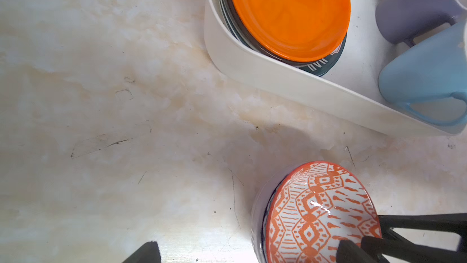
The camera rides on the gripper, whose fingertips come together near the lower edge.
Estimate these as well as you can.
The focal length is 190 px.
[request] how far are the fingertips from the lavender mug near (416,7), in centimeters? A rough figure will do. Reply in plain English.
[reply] Measured at the fingertips, my distance to the lavender mug near (416,7) is 38 centimeters.
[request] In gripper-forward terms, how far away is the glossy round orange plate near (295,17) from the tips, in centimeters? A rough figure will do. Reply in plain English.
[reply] Only counting the approach direction, the glossy round orange plate near (295,17) is forward of the fingertip plane by 20 centimeters.
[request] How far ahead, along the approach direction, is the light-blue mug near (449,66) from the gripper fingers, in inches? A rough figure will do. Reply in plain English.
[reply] The fingertips would draw even with the light-blue mug near (449,66) after a forward move of 7 inches.
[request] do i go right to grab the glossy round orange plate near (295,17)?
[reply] Yep
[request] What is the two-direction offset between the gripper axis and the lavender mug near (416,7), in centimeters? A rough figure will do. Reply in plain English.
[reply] The alignment correction needed for the lavender mug near (416,7) in the tool frame is 25 centimeters right and 13 centimeters up.
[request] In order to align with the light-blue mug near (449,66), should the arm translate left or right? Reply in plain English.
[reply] For alignment with the light-blue mug near (449,66), the direction of travel is right.
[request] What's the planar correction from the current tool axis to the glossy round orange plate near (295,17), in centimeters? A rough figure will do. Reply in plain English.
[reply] To center the glossy round orange plate near (295,17) on the tool axis, the gripper moves 6 centimeters right and 12 centimeters up.
